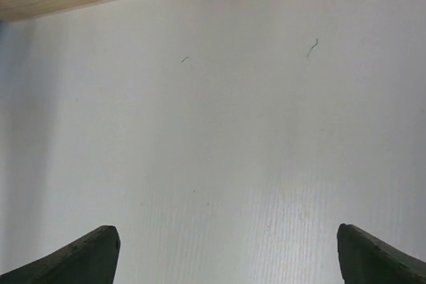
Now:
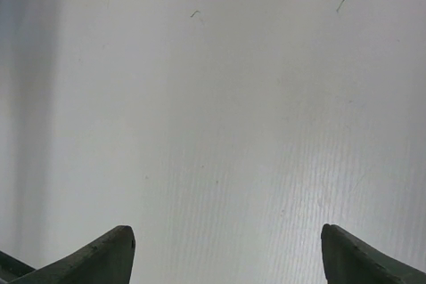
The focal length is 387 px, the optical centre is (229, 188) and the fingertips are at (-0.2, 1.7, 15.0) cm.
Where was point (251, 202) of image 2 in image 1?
[239, 220]
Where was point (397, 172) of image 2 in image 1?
[364, 187]
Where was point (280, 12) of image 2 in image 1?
[259, 58]
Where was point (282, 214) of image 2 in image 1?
[267, 229]
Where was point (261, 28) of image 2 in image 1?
[244, 71]
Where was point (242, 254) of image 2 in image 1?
[232, 268]
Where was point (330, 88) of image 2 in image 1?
[304, 119]
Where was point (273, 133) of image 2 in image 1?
[257, 159]
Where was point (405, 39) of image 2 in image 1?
[365, 79]
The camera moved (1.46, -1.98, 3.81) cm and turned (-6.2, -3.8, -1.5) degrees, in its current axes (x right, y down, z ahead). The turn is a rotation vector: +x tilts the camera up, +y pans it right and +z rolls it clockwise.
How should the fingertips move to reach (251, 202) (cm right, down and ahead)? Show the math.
Same point in image 1: (239, 220)
Lens distortion: small
With the camera's turn undone = (239, 220) rotated by (6.2, 3.8, 1.5) degrees = (264, 179)
Disparity in y = 179 − 202 = -23 px
Pixels from centre = 179 − 188 = -9 px
Depth = (focal length × move down − pixels from centre × move ahead) / disparity = (387 × (-1.98) − (-9) × 3.81) / (-23) = (-766.26 − (-34.29)) / (-23) = -731.97 / (-23) = 31.8 cm
Right of the camera = (x − centre x) × depth / focal length = (251 − 229) × 31.8 / 387 = 1.8 cm
Down from the camera = (y − centre y) × depth / focal length = (202 − 188) × 31.8 / 387 = 1.2 cm
Offset = (right, down, depth) − fingertips = (1.8, 1.2, 31.8) − (-0.2, 1.7, 15.0) = (2.0, -0.5, 16.8) cm
Between the fingers? no
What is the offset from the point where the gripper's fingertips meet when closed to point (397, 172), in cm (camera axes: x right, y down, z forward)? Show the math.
Same point in image 1: (364, 187)
Lens distortion: small
With the camera's turn undone = (364, 187) rotated by (6.2, 3.8, 1.5) degrees = (395, 148)
Disparity in y = 148 − 172 = -24 px
Pixels from centre = 148 − 188 = -40 px
Depth = (focal length × move down − pixels from centre × move ahead) / disparity = (387 × (-1.98) − (-40) × 3.81) / (-24) = (-766.26 − (-152.4)) / (-24) = -613.86 / (-24) = 25.6 cm
Right of the camera = (x − centre x) × depth / focal length = (397 − 229) × 25.6 / 387 = 11.1 cm
Down from the camera = (y − centre y) × depth / focal length = (172 − 188) × 25.6 / 387 = -1.1 cm
Offset = (right, down, depth) − fingertips = (11.1, -1.1, 25.6) − (-0.2, 1.7, 15.0) = (11.3, -2.8, 10.6) cm
Between the fingers? no
